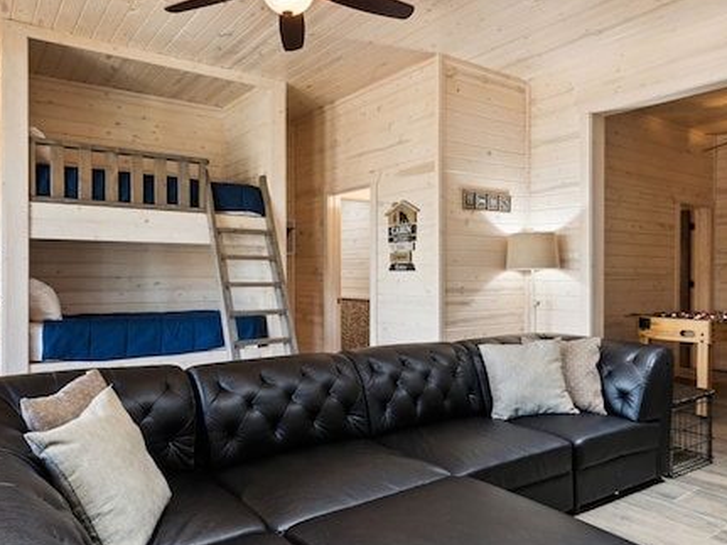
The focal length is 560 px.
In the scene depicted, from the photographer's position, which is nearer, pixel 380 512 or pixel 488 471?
pixel 380 512

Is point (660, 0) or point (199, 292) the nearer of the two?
point (660, 0)

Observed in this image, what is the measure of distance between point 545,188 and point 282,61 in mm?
2629

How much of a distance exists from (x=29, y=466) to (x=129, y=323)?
9.88 ft

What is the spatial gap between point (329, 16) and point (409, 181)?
5.20 ft

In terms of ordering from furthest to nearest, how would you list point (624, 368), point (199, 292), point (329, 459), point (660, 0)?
1. point (199, 292)
2. point (660, 0)
3. point (624, 368)
4. point (329, 459)

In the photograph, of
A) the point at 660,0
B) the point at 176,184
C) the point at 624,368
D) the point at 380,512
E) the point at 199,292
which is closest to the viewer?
the point at 380,512

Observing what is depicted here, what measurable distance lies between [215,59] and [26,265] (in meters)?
2.27

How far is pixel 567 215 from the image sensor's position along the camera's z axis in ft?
16.7

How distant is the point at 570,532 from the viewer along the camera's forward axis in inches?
65.7

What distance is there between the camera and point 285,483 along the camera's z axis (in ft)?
6.66

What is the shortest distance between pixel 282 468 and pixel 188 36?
11.4 feet

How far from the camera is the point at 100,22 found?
4033mm

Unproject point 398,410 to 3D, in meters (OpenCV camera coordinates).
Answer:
(0.18, 0.70, 2.83)

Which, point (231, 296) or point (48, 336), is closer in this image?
point (48, 336)

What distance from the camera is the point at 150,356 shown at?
4356 mm

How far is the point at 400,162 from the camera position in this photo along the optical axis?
17.0 feet

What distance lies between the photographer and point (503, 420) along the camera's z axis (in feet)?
9.92

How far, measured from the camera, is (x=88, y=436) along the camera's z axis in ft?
5.15

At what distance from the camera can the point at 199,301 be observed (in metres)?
6.05

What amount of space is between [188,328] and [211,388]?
7.78 ft

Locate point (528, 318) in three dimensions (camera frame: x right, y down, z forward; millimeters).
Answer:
(1571, 439, 5401)

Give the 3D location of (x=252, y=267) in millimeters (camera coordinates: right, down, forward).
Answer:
(-1018, -43, 5074)
